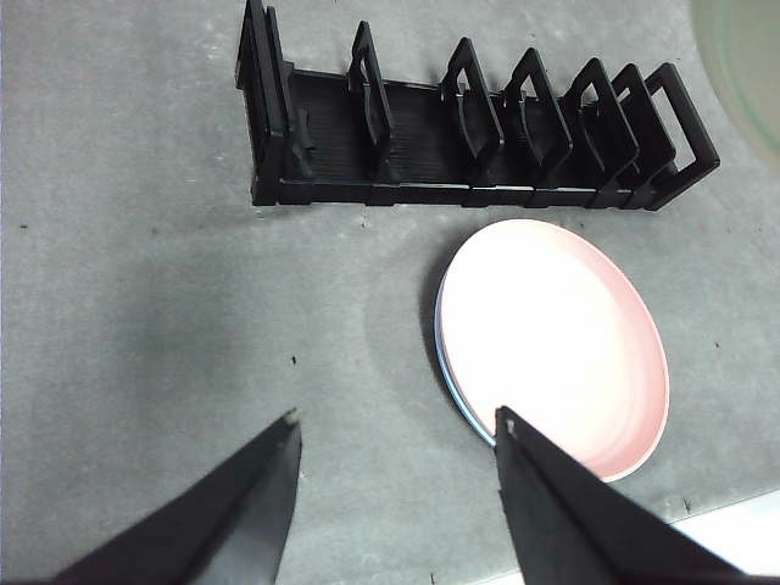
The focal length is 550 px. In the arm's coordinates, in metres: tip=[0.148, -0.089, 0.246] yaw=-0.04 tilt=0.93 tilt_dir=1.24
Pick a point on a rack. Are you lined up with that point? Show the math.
Rack: pixel (463, 134)
Going straight down, the gripper lands at: (259, 538)
Error right in the image ≈ 0.124 m
Error up in the image ≈ 0.304 m
Image right, in the arm's axes = (cos(yaw), sin(yaw)) = (cos(-0.04), sin(-0.04)) = (0.999, -0.040)
Image up, in the arm's axes = (-sin(yaw), cos(yaw)) = (0.040, 0.999)
Move = error right × image right + error up × image up = 0.124 × (0.999, -0.040) + 0.304 × (0.040, 0.999) = (0.136, 0.299) m
New position = tip + move = (0.148, -0.089) + (0.136, 0.299) = (0.284, 0.210) m
Length of the move = √(0.136² + 0.299²) = 0.328 m
Lined up (within 0.02 m)? 0.328 ≥ 0.02, so no
